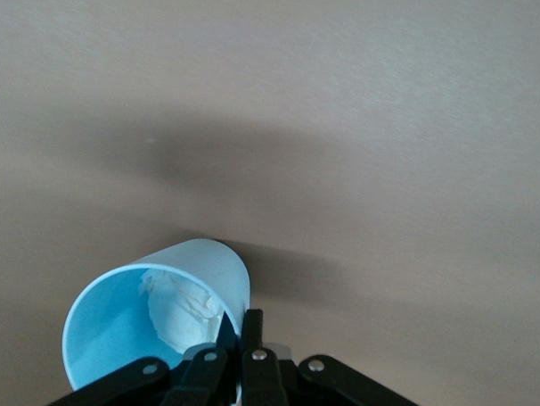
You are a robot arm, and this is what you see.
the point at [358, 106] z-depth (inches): 7
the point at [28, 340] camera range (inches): 10
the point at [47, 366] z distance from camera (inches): 10
